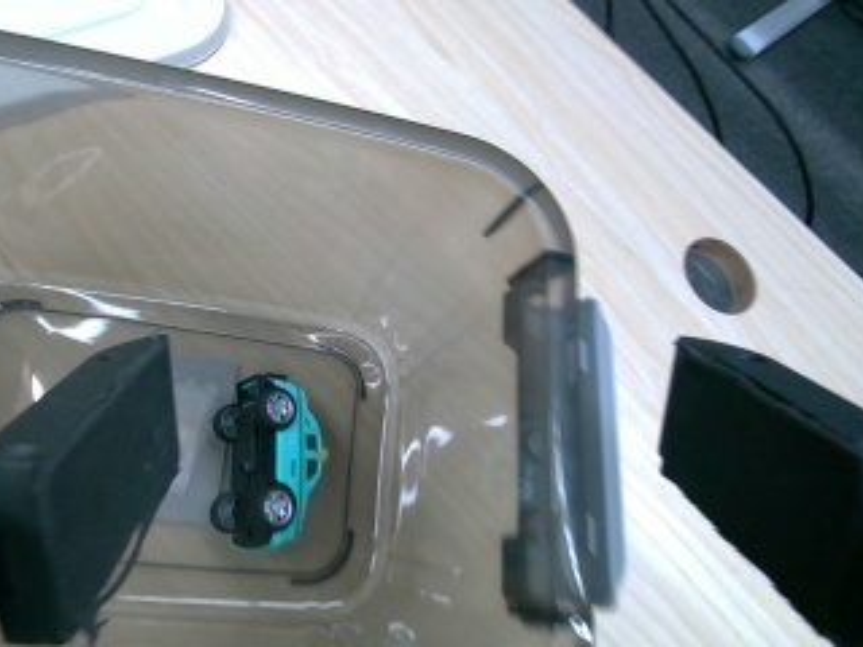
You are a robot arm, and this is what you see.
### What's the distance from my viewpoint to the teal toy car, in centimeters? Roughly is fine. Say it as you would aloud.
twenty-two centimetres

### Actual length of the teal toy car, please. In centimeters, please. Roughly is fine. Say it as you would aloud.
six centimetres

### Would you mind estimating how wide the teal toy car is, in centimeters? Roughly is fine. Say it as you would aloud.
four centimetres

